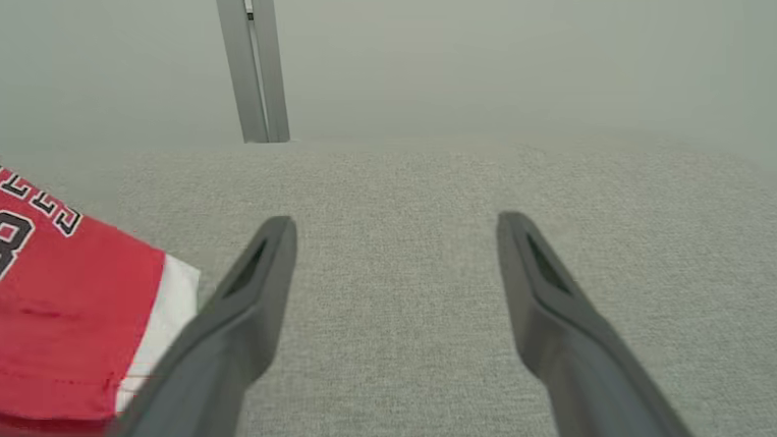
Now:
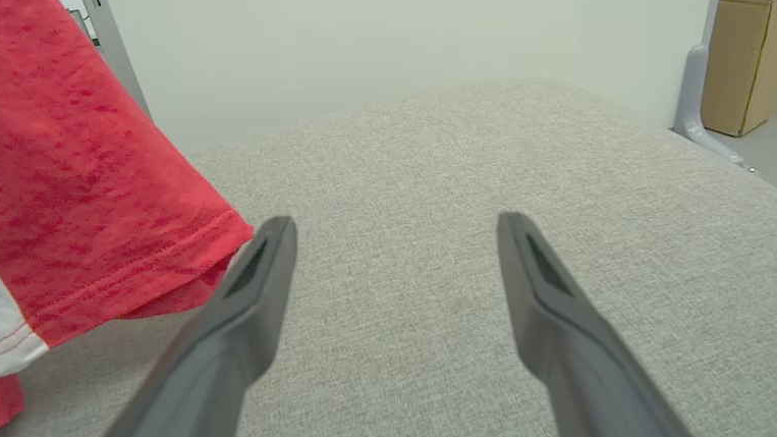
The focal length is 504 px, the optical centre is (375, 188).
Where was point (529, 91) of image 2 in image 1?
[699, 155]
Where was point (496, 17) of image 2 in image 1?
[653, 63]
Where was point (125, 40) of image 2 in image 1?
[278, 25]
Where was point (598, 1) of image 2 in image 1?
[771, 65]
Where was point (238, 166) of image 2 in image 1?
[387, 178]
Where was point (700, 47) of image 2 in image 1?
out of view
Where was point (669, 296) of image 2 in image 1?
out of view
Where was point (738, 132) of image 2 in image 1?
out of view
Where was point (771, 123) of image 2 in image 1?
out of view
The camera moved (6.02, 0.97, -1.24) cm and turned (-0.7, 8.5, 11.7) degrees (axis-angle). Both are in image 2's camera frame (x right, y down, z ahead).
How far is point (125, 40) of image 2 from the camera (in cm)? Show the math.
Same point in image 1: (278, 25)
Lens distortion: small
With the camera's turn undone = (278, 25) rotated by (0.7, -8.5, -11.7) degrees = (164, 43)
Parallax in x = 164 - 125 = 39 px
Pixels from centre = 164 - 375 = -211 px
Depth = (focal length * move right - pixels from centre * move ahead) / parallax = (504 * 6.02 - (-211) * (-1.24)) / 39 = (3034.08 - 261.64) / 39 = 2772.44 / 39 = 71.1 cm
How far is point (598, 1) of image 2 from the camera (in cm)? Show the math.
Same point in image 1: (771, 65)
Lens distortion: too large to triangulate
Depth: about 83.2 cm
